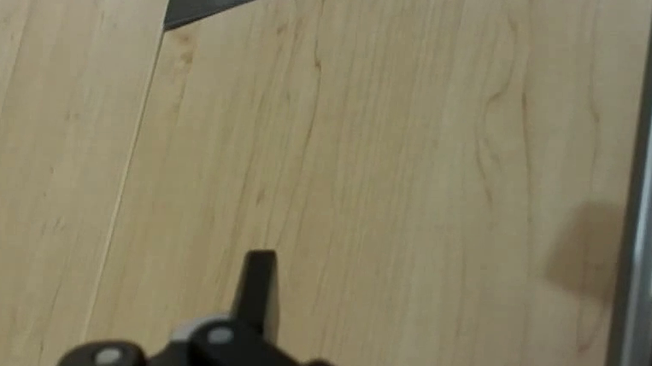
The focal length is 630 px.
Query: What is the distance between the camera and point (640, 282) in m?
Result: Close to 0.136 m.
Query: Can you estimate how far point (640, 282) is from point (504, 33) in m?
Result: About 0.138 m.
Query: depth of point (59, 234)
[m]
Result: About 0.455 m.
Query: I want to know how far point (543, 2) is from the camera. [m]
Result: The camera is 0.240 m from point (543, 2).
Query: please estimate depth for point (401, 226)
[m]
Result: I'd estimate 0.254 m.
Query: point (135, 317) vs point (531, 185), which is further away
Result: The farther one is point (135, 317).
Query: Where along the depth axis is point (504, 33), counting from the camera in m?
Result: About 0.248 m.
